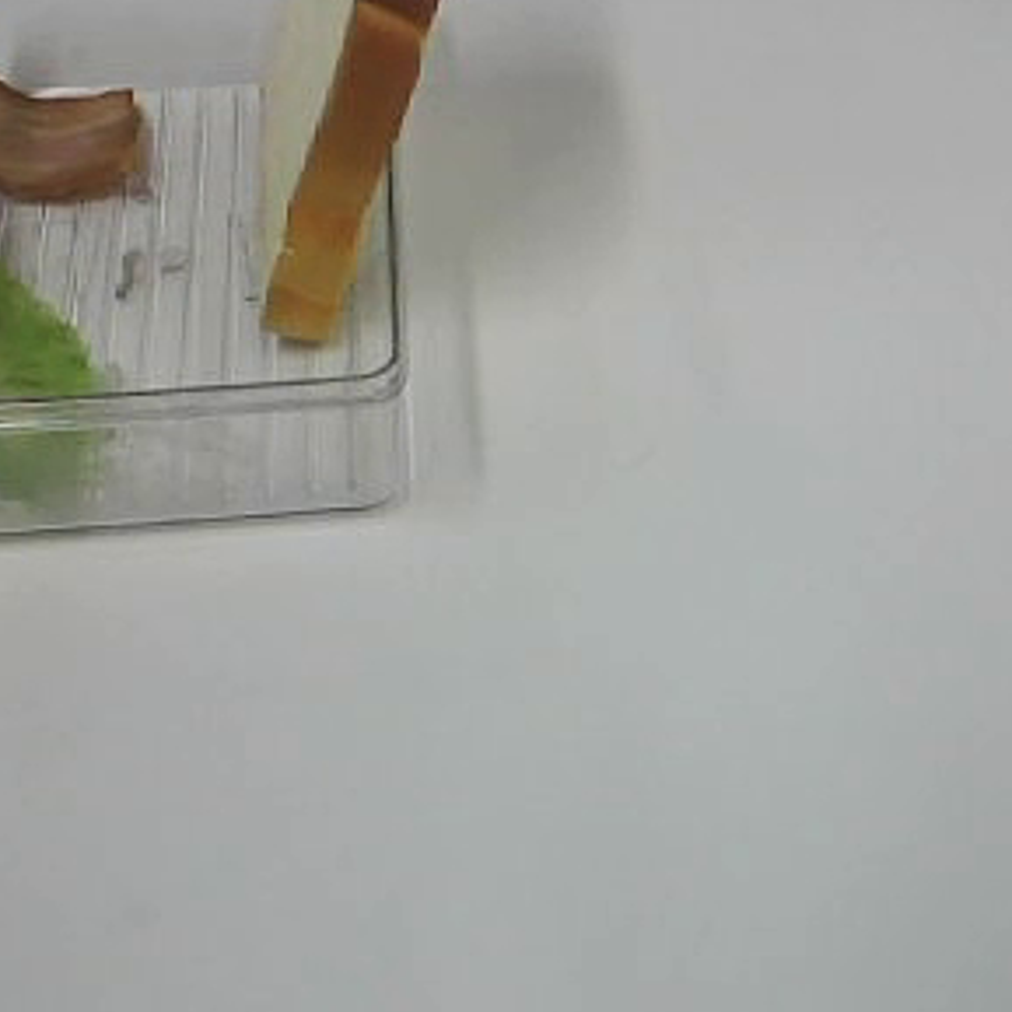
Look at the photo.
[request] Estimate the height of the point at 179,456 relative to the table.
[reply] 2.4 cm
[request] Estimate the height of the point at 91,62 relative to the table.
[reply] 0.0 cm
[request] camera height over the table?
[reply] 32.2 cm
